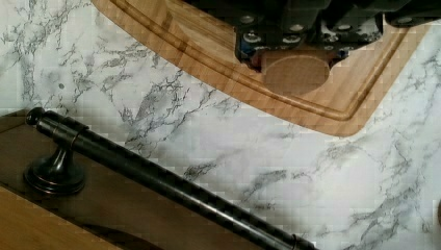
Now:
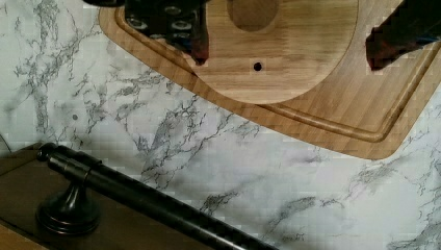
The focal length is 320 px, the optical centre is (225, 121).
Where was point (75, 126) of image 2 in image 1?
[61, 95]
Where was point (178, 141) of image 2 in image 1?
[162, 113]
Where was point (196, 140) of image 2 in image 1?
[179, 113]
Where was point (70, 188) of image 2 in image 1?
[57, 151]
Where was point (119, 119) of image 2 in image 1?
[104, 89]
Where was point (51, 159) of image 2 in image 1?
[40, 123]
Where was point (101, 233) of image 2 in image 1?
[86, 195]
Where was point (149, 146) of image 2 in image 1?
[133, 117]
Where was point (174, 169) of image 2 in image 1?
[157, 140]
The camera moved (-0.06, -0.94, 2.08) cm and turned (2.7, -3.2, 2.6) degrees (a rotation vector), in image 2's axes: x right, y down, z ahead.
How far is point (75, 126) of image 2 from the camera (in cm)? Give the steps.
In image 1: (61, 95)
Lens distortion: small
Corrected for the turn = (61, 95) rotated by (-2.7, 3.2, -2.6) degrees = (83, 117)
Parallax in y = 117 − 126 = -9 px, too small to triangulate
Estimated depth ≈ 34.8 cm
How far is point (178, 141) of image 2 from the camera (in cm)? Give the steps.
In image 1: (162, 113)
Lens distortion: small
Corrected for the turn = (162, 113) rotated by (-2.7, 3.2, -2.6) degrees = (180, 131)
Parallax in y = 131 − 141 = -10 px
Pixels from centre = 131 − 121 = 10 px
Depth = (focal length × move down − pixels from centre × move ahead) ÷ parallax = (320 × (-0.94) − 10 × 2.08) ÷ (-10) = (-300.8 − 20.8) ÷ (-10) = -321.6 ÷ (-10) = 32.2 cm
